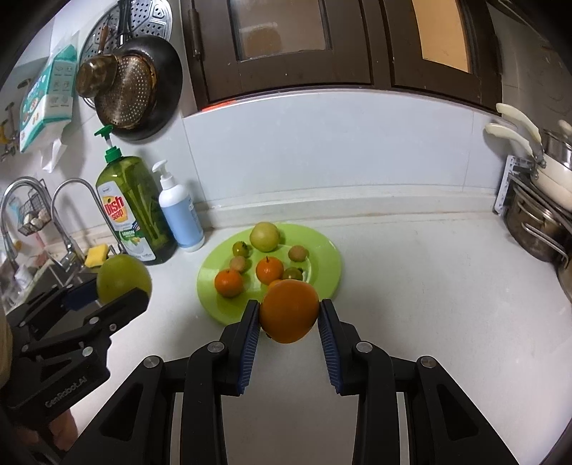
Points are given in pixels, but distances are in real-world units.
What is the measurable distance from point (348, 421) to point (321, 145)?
0.411 m

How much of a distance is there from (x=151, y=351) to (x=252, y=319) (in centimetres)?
26.0

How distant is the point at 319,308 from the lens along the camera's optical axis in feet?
0.362

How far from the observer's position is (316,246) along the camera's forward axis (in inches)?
14.03

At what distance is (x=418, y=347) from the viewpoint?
211 mm

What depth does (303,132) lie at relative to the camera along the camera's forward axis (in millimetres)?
352

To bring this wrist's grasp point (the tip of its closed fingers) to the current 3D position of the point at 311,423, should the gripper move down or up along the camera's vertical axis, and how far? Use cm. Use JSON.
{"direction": "down", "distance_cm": 14.1}

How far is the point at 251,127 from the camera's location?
348 mm

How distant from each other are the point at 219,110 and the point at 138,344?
1.351 feet

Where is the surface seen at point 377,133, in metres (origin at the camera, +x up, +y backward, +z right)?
(0.205, -0.342, 0.161)

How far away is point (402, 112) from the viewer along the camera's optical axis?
0.309 meters

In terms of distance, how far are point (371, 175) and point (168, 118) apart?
41.1cm

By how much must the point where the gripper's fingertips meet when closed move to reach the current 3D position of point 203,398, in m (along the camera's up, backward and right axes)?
(-0.007, 0.081, -0.026)

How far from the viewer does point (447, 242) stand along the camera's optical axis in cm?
34.1

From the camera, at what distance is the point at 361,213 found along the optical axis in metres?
0.434

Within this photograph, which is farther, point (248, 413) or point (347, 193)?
point (347, 193)

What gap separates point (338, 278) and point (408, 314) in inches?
4.33

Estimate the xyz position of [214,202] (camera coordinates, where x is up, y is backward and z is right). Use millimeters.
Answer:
(93, -449, -161)

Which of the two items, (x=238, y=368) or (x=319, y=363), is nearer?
(x=238, y=368)

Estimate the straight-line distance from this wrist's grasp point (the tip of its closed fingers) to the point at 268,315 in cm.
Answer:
2.5

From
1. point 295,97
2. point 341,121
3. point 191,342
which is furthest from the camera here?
point 341,121

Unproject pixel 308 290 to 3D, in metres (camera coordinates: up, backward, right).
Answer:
(-0.023, -0.111, 0.010)

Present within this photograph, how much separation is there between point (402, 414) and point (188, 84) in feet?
2.008

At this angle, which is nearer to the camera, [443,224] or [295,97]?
[295,97]

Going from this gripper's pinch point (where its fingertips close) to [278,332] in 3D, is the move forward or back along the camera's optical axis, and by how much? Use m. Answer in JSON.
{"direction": "back", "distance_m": 0.023}

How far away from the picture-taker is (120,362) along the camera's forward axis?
0.225m

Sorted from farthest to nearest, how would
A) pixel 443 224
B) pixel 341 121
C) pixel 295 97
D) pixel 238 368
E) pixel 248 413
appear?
pixel 443 224
pixel 341 121
pixel 295 97
pixel 248 413
pixel 238 368
